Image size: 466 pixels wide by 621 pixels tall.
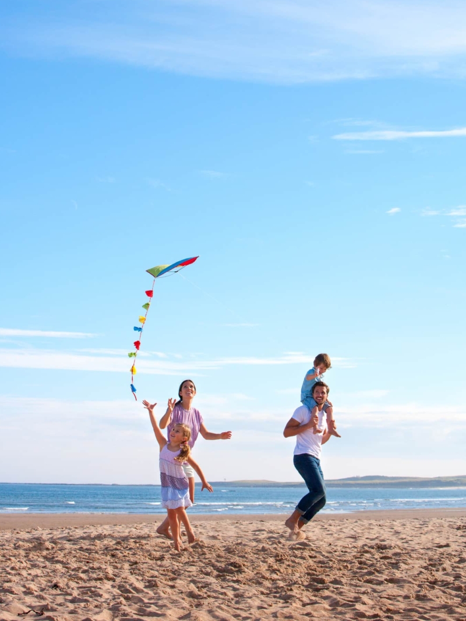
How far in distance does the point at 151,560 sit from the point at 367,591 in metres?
2.14

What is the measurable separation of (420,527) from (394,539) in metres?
1.88

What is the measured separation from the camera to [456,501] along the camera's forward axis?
127ft

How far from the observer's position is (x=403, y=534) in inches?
311

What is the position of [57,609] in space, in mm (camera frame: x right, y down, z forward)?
(-1157, 1969, 3971)

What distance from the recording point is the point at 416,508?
86.2 ft

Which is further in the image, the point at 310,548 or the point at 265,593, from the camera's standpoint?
the point at 310,548

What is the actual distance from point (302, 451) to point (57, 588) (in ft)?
9.88

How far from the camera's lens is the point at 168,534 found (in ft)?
22.4

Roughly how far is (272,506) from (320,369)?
2395 cm

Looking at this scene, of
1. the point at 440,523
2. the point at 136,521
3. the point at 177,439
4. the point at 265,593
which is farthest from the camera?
the point at 136,521

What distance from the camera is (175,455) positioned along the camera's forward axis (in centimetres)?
645

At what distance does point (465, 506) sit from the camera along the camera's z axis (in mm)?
28797

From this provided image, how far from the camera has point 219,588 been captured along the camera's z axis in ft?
14.9

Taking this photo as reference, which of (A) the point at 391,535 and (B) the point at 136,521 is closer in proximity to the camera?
(A) the point at 391,535

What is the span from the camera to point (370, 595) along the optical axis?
430 centimetres

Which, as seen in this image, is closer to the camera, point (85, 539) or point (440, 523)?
point (85, 539)

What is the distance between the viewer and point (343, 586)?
4.57 meters

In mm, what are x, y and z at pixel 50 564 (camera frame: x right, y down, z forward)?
(-1656, 2305, 5480)

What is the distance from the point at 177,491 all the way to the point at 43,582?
1874 mm

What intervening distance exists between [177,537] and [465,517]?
1044 cm

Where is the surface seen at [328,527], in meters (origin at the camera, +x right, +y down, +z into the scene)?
(1.37, 3.10, 8.61)

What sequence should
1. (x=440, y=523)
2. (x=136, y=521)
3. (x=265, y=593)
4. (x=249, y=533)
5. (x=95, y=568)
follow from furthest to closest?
(x=136, y=521) → (x=440, y=523) → (x=249, y=533) → (x=95, y=568) → (x=265, y=593)
